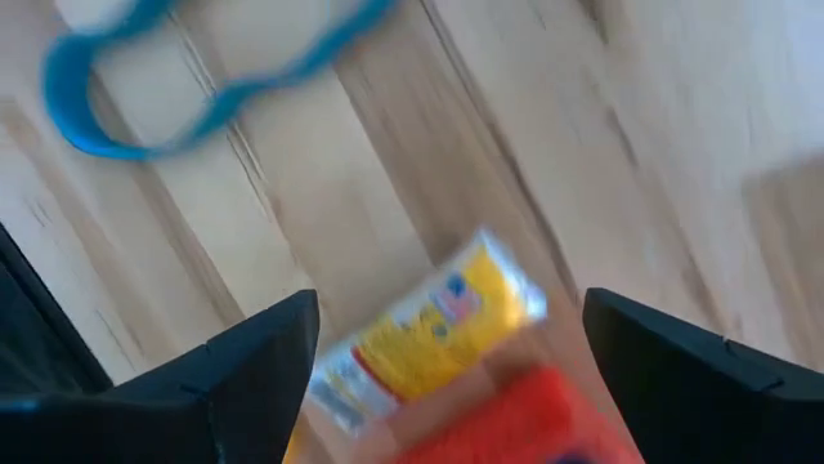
Question: How wide does the yellow packet at pixel <479, 300> measure, in cm? Tell me briefly.
Answer: Around 3.3 cm, I'd say.

Question: How far from the camera would you say the yellow packet at pixel <479, 300> is, in cm? Tell me briefly.
Answer: Looks like 13.2 cm.

